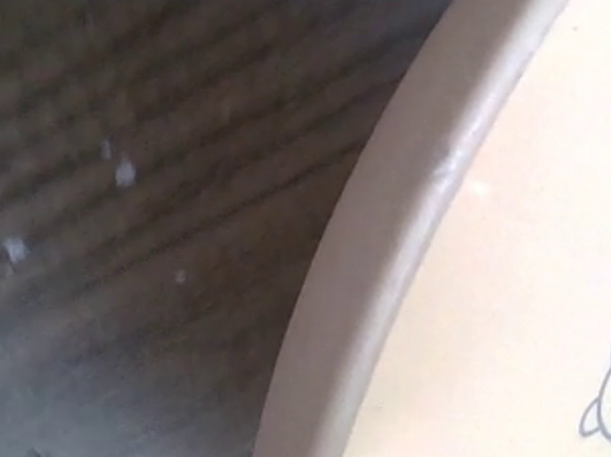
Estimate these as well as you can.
Does the camera see point (591, 294) from a shorter distance than point (112, 174)?
=> Yes.
Tell me the distance between point (17, 314) and point (221, 229). [m]
=> 0.057m.
Depth estimate for point (221, 229), please. [m]
=> 0.211m.
Need the closer of point (138, 233) and point (425, 191) to the camera.
=> Point (425, 191).
Which one is deeper in the image, point (17, 314) or point (508, 393)?
=> Point (17, 314).
Please estimate how far point (425, 191) lies from point (138, 233). [m]
=> 0.154m.
